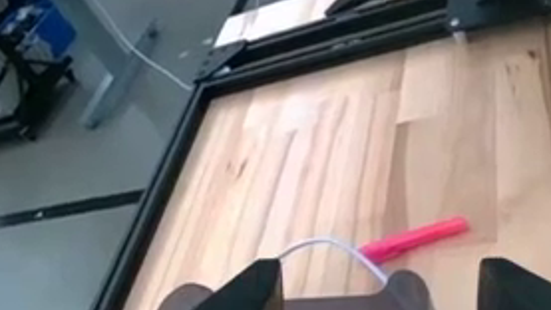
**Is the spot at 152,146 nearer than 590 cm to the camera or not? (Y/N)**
Y.

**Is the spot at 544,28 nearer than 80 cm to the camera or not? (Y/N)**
Y.

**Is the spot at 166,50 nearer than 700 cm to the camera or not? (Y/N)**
Y.

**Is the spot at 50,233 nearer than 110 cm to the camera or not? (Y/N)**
N.

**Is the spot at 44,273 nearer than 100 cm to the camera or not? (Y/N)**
N.

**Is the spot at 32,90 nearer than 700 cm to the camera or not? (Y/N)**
Y.

